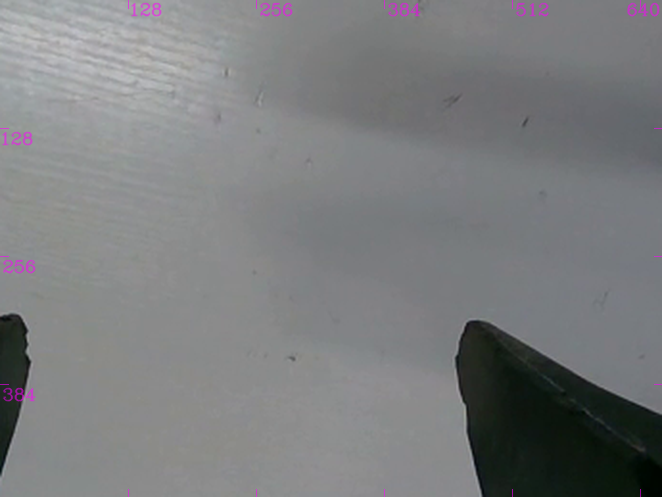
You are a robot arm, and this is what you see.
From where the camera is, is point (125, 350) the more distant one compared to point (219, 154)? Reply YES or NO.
YES
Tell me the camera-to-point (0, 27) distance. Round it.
Around 8 inches
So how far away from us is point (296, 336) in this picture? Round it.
Around 10 inches
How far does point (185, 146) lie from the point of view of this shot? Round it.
Around 8 inches
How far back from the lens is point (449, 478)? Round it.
Around 10 inches
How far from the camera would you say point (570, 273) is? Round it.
Around 9 inches
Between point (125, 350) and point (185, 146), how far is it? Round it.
Around 3 inches
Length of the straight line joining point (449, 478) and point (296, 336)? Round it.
Around 3 inches
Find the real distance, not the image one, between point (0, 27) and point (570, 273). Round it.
Around 7 inches
